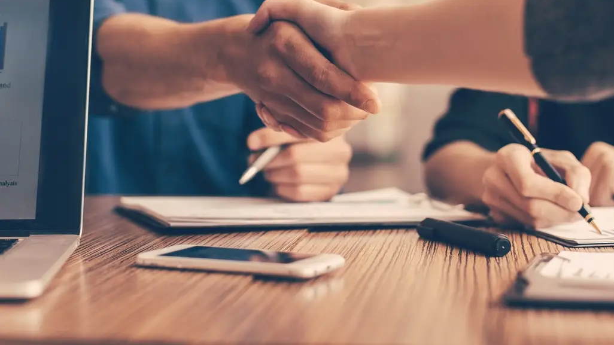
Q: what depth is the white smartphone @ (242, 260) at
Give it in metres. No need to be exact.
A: 0.56 metres
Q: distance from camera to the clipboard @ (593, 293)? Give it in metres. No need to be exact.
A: 0.48 metres
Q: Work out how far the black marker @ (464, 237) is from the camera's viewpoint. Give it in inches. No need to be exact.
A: 24 inches
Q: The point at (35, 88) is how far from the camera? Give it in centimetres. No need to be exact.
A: 61 centimetres
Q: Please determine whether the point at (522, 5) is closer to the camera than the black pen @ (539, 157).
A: yes
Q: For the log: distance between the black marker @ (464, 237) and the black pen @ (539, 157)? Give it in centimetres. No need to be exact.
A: 12 centimetres
